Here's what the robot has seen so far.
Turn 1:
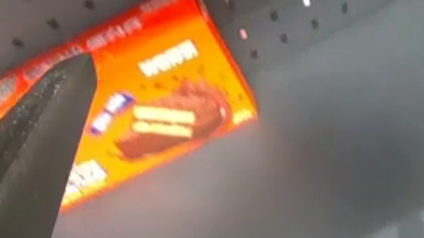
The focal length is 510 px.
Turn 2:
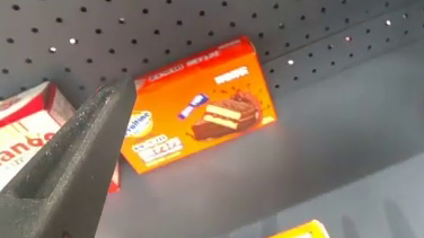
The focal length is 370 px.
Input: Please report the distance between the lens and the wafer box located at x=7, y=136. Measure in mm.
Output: 362 mm
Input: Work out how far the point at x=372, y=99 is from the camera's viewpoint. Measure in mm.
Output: 404 mm
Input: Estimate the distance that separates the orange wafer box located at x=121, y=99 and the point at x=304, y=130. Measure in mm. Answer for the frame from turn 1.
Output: 120 mm
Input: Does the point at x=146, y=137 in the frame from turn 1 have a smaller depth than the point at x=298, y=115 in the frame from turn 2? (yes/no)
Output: yes
